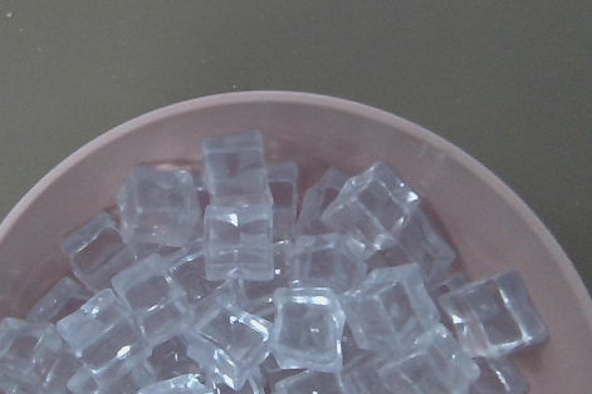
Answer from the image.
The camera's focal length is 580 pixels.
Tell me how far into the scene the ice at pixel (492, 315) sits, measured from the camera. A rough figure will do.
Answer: The camera is 8 in from the ice at pixel (492, 315).
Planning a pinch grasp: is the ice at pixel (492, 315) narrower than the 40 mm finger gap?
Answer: yes
